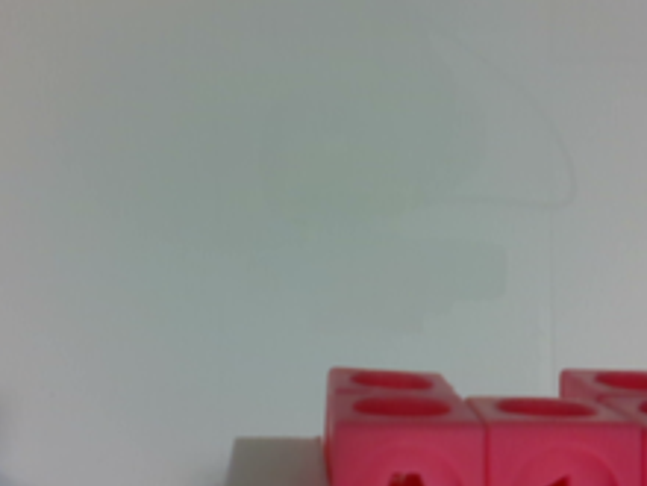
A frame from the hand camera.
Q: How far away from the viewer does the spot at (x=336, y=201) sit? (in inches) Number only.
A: 11.3
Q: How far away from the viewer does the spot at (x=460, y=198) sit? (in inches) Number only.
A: 11.4
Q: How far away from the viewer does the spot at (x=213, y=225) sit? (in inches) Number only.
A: 11.3
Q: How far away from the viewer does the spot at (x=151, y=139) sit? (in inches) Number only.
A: 11.3
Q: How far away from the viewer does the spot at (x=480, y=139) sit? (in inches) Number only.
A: 11.4
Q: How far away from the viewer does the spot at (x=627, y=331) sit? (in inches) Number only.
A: 11.5
